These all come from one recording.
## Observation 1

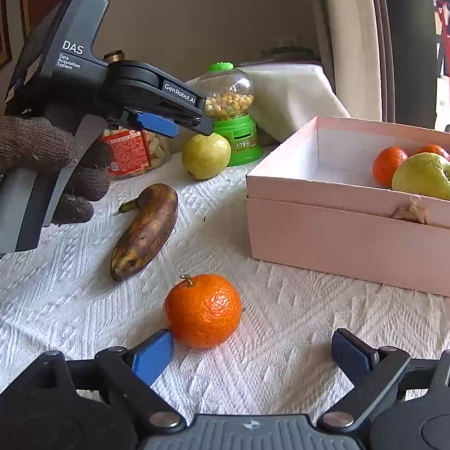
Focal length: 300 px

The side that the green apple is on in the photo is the right.
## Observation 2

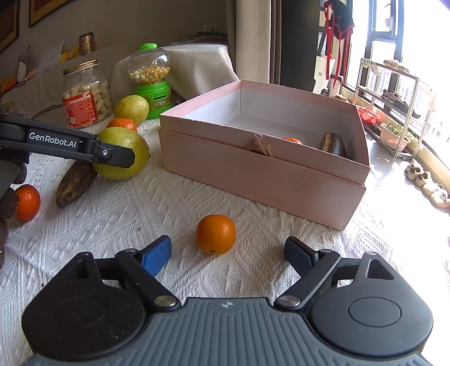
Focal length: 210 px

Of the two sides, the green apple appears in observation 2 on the left.
